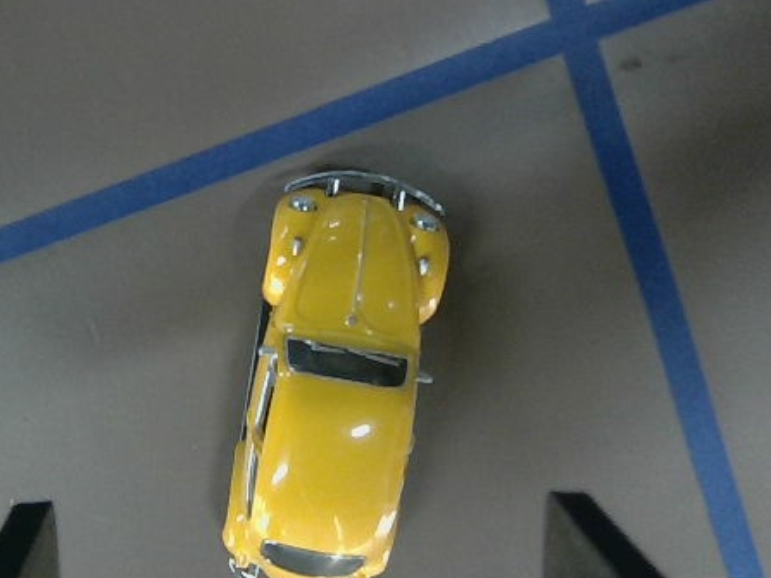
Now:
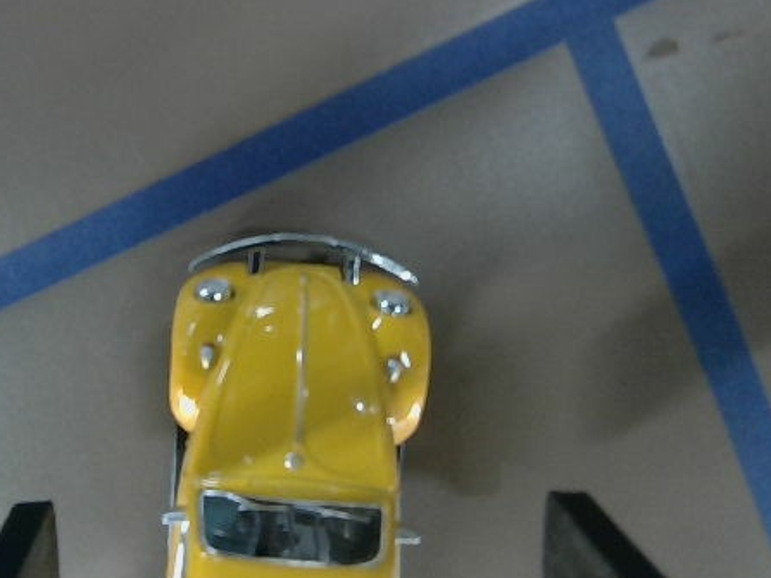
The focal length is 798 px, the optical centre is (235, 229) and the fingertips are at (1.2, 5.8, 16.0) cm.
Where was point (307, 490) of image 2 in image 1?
[358, 341]
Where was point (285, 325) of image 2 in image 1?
[351, 232]
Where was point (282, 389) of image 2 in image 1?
[345, 274]
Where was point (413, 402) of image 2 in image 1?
[433, 296]
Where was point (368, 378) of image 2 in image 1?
[405, 273]
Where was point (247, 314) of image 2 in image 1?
[325, 223]
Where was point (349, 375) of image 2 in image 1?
[392, 269]
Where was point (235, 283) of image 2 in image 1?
[317, 201]
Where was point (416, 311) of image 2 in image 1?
[441, 230]
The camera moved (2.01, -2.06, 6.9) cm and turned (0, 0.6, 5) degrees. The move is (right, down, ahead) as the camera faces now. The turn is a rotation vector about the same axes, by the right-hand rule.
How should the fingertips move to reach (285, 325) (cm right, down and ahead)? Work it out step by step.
Same point in image 1: (351, 232)
Lens distortion: small
Corrected for the turn = (351, 232) rotated by (0, -0.6, -5) degrees = (342, 222)
Shift in y = 222 - 325 = -103 px
Pixels from centre = 222 - 229 = -7 px
Depth = (focal length * move down - pixels from centre * move ahead) / shift = (798 * (-2.06) - (-7) * 6.9) / (-103) = (-1643.88 - (-48.3)) / (-103) = -1595.58 / (-103) = 15.5 cm
Right of the camera = (x - centre x) * depth / focal length = (285 - 235) * 15.5 / 798 = 1.0 cm
Down from the camera = (y - centre y) * depth / focal length = (325 - 229) * 15.5 / 798 = 1.9 cm
From the fingertips = (right, down, depth) - fingertips = (1.0, 1.9, 15.5) - (1.2, 5.8, 16.0) = (-0.2, -3.9, -0.5) cm
Is that point where the fingertips would close? no
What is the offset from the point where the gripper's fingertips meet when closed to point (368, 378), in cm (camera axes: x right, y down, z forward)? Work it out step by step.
Same point in image 1: (405, 273)
Lens distortion: small
Corrected for the turn = (405, 273) rotated by (0, -0.6, -5) degrees = (399, 258)
Shift in y = 258 - 378 = -120 px
Pixels from centre = 258 - 229 = 29 px
Depth = (focal length * move down - pixels from centre * move ahead) / shift = (798 * (-2.06) - 29 * 6.9) / (-120) = (-1643.88 - 200.1) / (-120) = -1843.98 / (-120) = 15.4 cm
Right of the camera = (x - centre x) * depth / focal length = (368 - 235) * 15.4 / 798 = 2.6 cm
Down from the camera = (y - centre y) * depth / focal length = (378 - 229) * 15.4 / 798 = 2.9 cm
From the fingertips = (right, down, depth) - fingertips = (2.6, 2.9, 15.4) - (1.2, 5.8, 16.0) = (1.4, -2.9, -0.6) cm
Is that point where the fingertips would close? no
